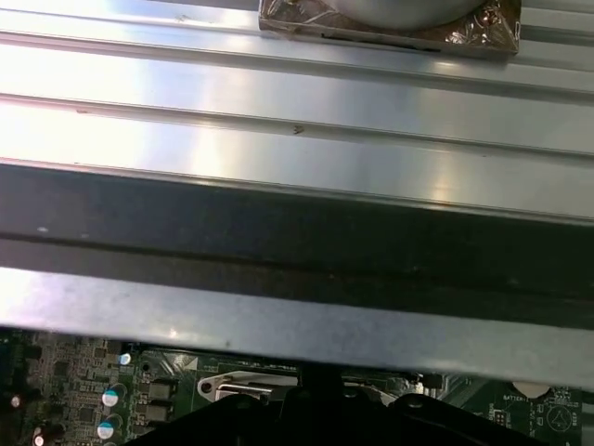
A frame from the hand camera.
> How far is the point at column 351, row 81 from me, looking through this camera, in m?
0.229 meters.
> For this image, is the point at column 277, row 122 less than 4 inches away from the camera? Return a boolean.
False
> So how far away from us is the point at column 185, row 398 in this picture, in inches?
7.2 inches.
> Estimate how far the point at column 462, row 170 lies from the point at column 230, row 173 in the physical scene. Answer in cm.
14.1 centimeters.
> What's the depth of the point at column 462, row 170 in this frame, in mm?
223 millimeters.
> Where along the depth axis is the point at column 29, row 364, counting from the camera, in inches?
7.3 inches.
